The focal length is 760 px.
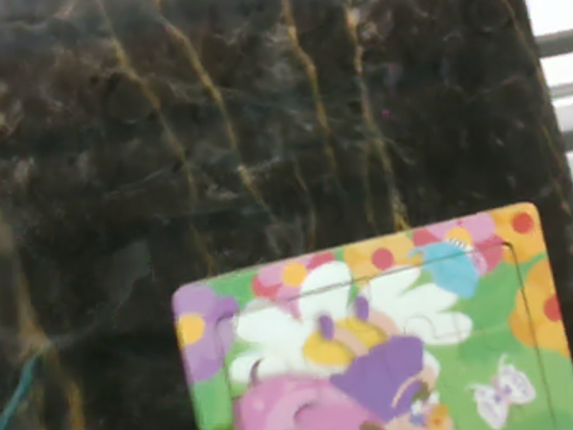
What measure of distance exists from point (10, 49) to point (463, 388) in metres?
0.216

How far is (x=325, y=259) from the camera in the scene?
0.295 meters

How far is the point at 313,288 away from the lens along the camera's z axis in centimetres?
29.4

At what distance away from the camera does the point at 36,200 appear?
28.3 cm

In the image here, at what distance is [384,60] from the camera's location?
1.003 feet

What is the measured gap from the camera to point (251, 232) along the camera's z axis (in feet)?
0.966

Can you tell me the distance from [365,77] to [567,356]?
0.137 meters

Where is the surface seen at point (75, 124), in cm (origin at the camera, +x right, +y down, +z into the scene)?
(-8.0, -3.4, 28.6)

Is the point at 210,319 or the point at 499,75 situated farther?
the point at 499,75

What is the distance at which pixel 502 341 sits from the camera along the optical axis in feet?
0.995

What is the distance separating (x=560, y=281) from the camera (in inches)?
12.34

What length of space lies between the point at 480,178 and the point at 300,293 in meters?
0.087

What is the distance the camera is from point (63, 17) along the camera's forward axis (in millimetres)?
287

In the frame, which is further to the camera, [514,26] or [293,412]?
[514,26]

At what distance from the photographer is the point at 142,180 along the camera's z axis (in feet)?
0.948

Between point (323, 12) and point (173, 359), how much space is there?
5.79 inches

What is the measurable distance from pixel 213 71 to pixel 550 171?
0.141 metres

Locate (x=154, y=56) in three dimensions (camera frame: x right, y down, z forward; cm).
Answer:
(-5.0, -6.0, 29.2)

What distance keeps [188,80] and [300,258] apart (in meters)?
0.081

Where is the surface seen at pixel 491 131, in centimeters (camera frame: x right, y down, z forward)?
(8.2, -3.4, 31.1)

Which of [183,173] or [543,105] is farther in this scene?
[543,105]
